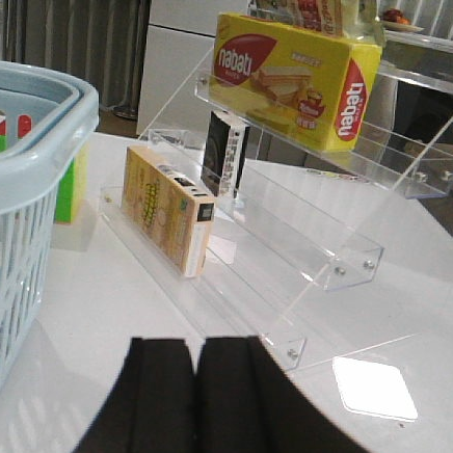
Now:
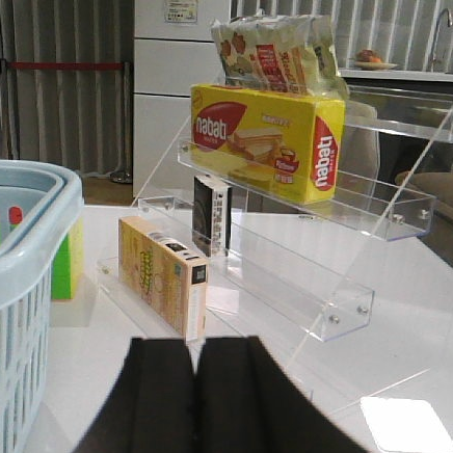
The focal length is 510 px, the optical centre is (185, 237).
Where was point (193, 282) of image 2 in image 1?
[199, 219]
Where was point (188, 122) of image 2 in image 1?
[211, 53]
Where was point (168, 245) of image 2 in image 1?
[177, 179]
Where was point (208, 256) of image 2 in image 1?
[215, 195]
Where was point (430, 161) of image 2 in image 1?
out of view
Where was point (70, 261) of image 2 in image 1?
[73, 184]
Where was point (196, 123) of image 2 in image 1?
[220, 55]
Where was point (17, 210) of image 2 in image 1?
[27, 119]
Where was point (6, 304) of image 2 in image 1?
[14, 208]
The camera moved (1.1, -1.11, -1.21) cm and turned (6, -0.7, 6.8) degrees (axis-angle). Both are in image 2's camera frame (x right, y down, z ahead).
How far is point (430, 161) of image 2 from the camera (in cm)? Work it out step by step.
Same point in image 1: out of view, so can't triangulate
Depth ≈ 39.2 cm
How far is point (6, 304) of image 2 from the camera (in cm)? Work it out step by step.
Same point in image 1: (14, 208)
Lens distortion: small
Without the rotation = (14, 208) rotated by (-6, 0.7, -6.8) degrees = (22, 281)
Shift in y = 281 - 304 = -23 px
Pixels from centre = 281 - 237 = 44 px
Depth = (focal length × move down - pixels from centre × move ahead) / shift = (510 × (-1.11) - 44 × (-1.21)) / (-23) = (-566.1 - (-53.24)) / (-23) = -512.86 / (-23) = 22.3 cm
